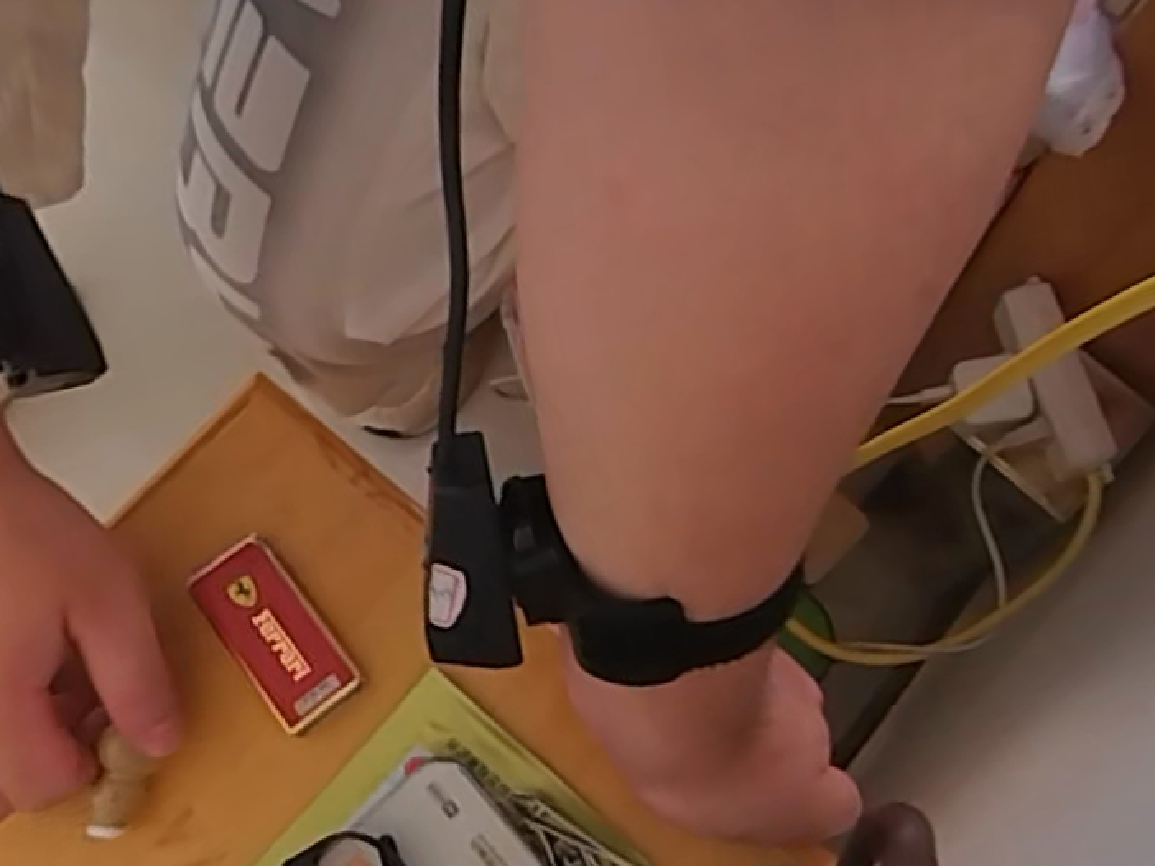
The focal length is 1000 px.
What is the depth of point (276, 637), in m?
0.382
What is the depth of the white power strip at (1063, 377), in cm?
59.5
